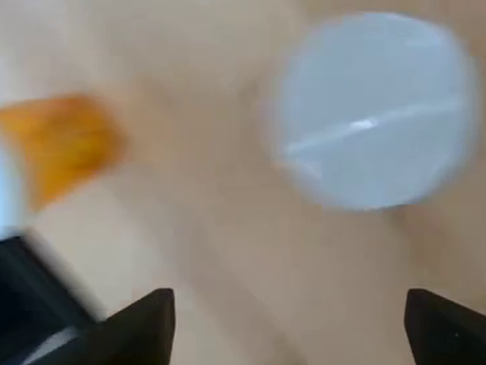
Q1. To retreat from the white cap at [376, 110], should a gripper at the image's centre head left or right in the picture?
A1. left

Q2. Measuring horizontal pixel position from the image's left edge, is the orange bottle at [33, 159] farther from that edge than the white cap at [376, 110]?
A2. no

